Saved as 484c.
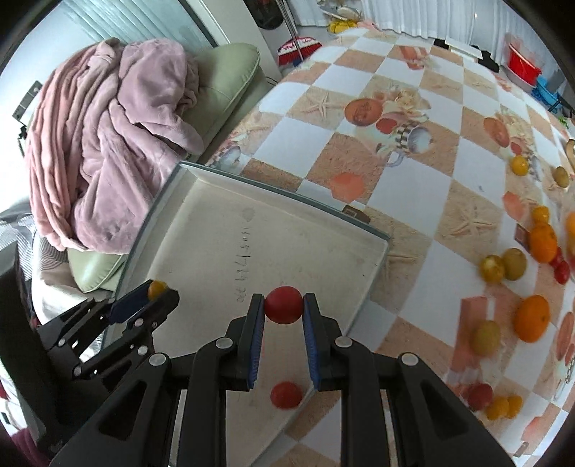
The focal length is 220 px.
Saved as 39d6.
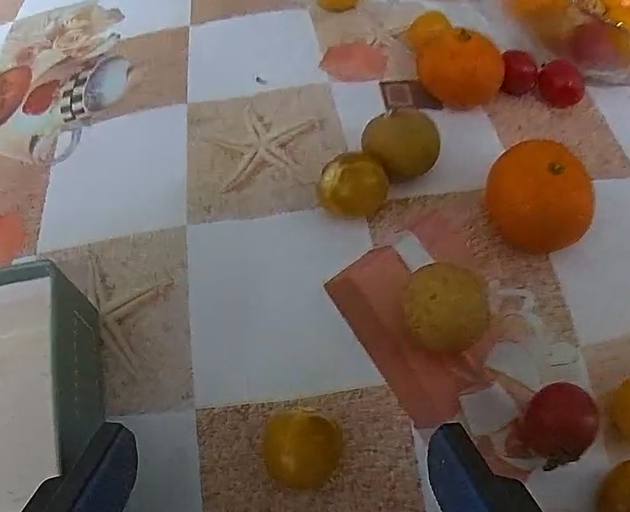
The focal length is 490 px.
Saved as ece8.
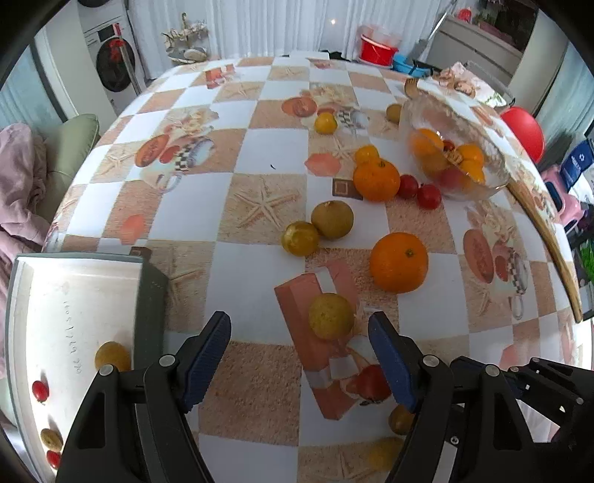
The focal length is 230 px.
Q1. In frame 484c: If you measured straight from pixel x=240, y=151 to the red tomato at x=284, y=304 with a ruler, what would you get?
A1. Roughly 183 mm.

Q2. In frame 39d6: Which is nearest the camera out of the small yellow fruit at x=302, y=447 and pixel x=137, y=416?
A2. the small yellow fruit at x=302, y=447

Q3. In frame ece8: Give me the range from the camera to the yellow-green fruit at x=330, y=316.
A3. It's 118 mm away.

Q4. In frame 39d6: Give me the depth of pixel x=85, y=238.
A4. Roughly 172 mm.

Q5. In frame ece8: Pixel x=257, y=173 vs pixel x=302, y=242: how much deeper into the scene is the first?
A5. 42 mm.

